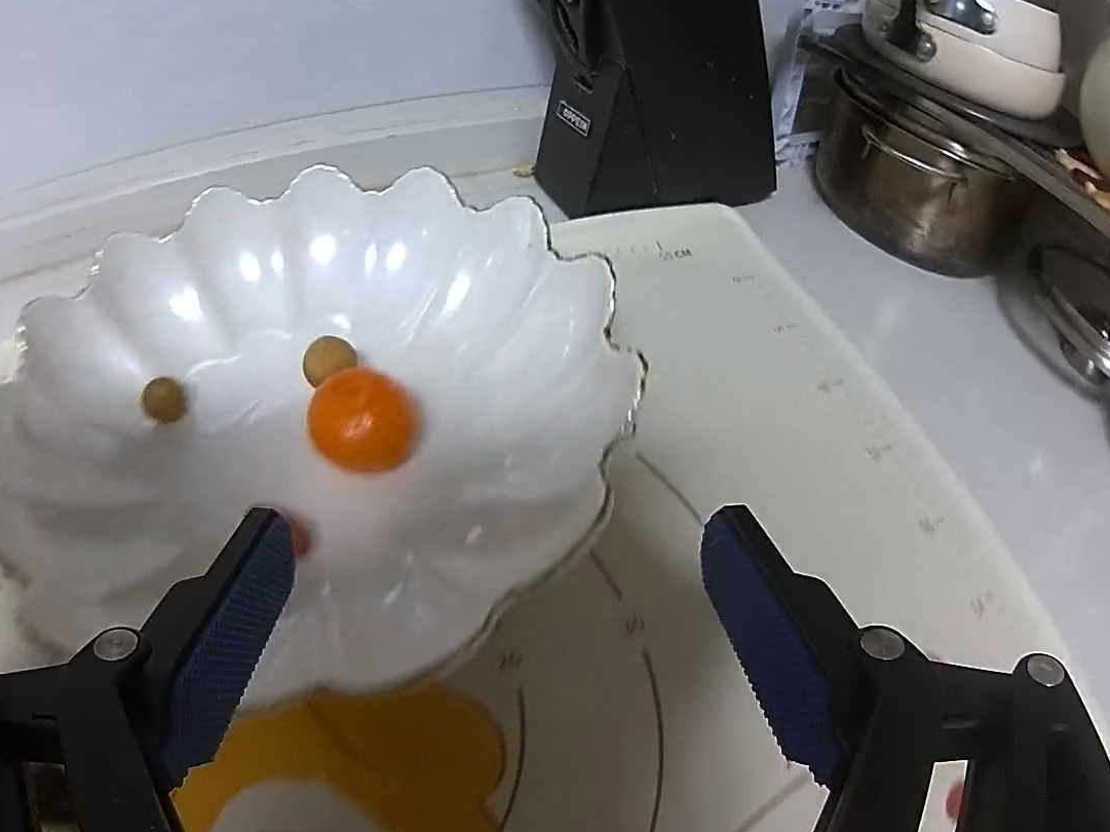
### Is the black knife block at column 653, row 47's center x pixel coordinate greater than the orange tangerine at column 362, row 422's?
Yes.

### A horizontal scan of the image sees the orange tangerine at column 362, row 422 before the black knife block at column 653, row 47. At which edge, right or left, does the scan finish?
Right.

